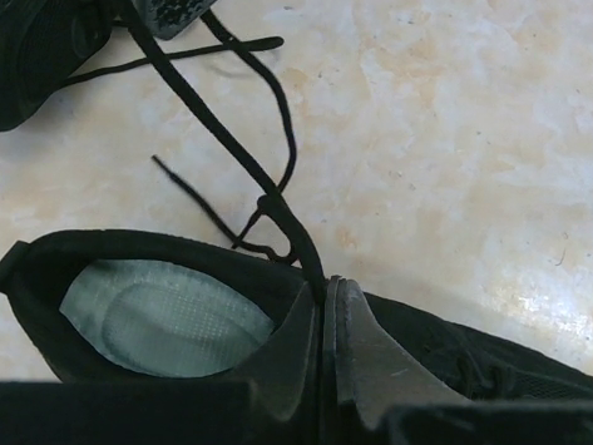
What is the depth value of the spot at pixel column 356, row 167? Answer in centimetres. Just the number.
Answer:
31.9
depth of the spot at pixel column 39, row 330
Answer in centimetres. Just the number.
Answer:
19.2
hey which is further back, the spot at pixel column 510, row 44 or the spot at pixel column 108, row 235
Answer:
spot at pixel column 510, row 44
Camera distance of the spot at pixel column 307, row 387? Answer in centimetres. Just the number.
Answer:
7.9
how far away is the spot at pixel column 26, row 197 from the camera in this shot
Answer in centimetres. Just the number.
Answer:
32.8
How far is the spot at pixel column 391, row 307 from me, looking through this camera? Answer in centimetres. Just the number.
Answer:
21.6
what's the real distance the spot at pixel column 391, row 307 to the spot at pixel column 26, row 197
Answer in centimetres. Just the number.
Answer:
23.1
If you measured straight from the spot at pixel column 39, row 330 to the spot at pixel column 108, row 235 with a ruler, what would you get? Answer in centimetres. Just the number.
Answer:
4.0
